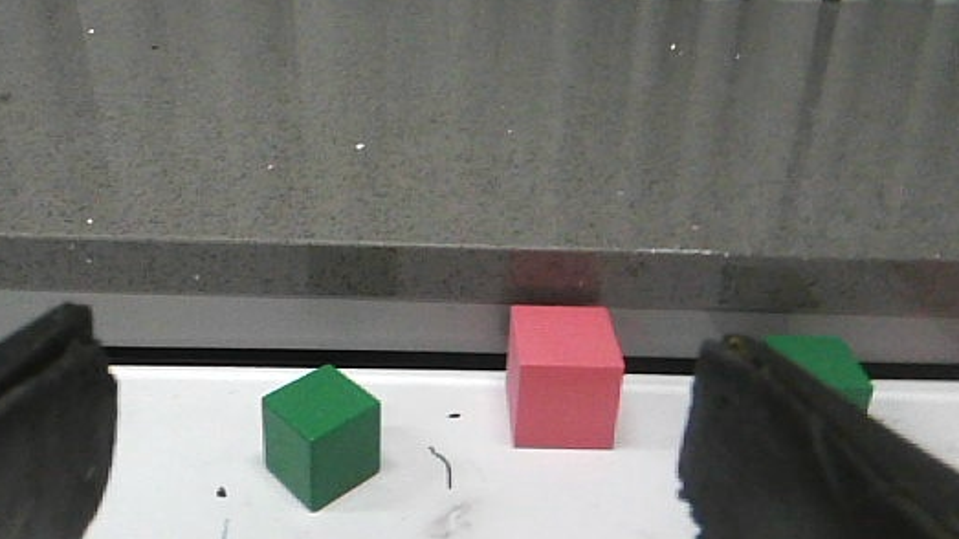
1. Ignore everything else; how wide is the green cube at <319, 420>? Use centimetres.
7.4
